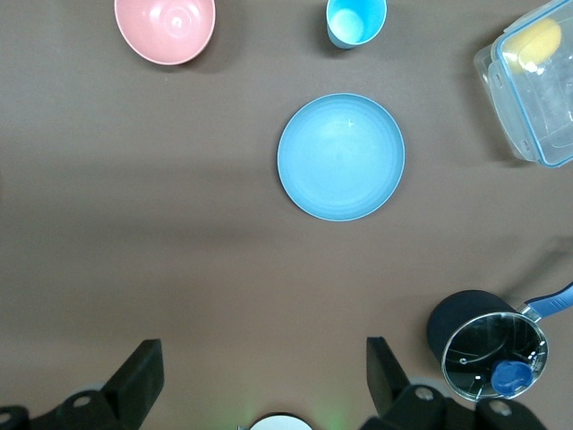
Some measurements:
- is the blue plate at column 341, row 147 over 6 inches wide
Return a boolean.
- true
